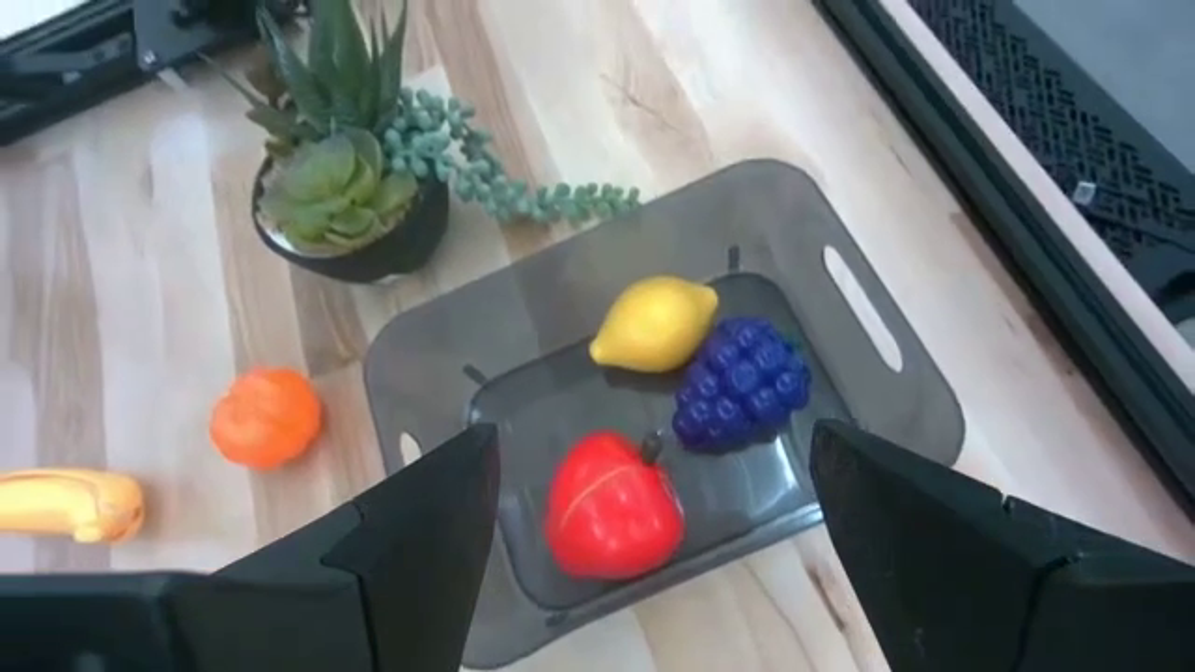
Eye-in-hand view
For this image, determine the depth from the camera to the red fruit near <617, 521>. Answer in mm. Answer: 234mm
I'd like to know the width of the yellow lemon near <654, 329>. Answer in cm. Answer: 4cm
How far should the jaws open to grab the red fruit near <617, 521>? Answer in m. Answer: 0.05m
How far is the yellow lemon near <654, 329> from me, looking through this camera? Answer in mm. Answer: 270mm
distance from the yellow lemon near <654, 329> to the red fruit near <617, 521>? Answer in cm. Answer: 8cm
